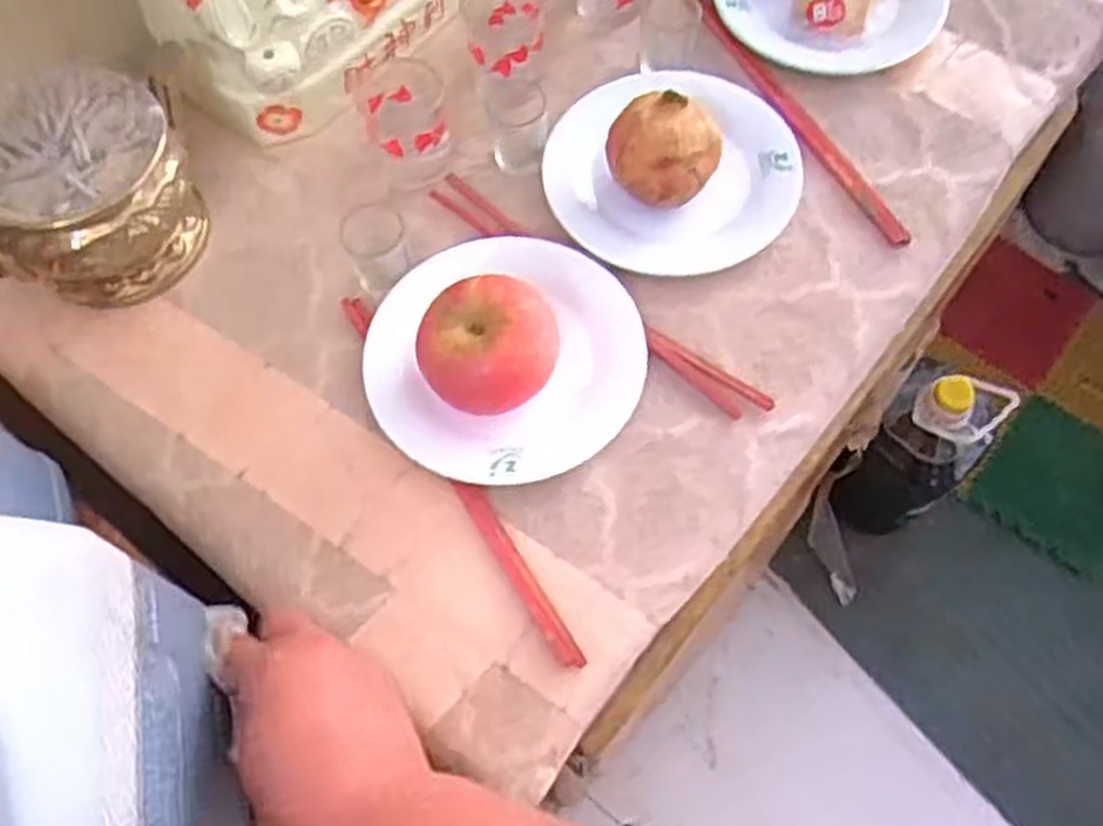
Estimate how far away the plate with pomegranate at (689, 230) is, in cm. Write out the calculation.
Edge pixels: (540, 172), (803, 172)
Real size ≈ 14.8 cm
Apparent size = 803 - 540 = 263 px
Focal length ≈ 930 px
Distance from the camera = focal length × real size / apparent size = 930 × 14.8 / 263 = 52.3 cm
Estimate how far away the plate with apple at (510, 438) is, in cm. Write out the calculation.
Edge pixels: (361, 362), (648, 362)
Real size ≈ 14.6 cm
Apparent size = 648 - 361 = 287 px
Distance from the camera = focal length × real size / apparent size = 930 × 14.6 / 287 = 47.3 cm
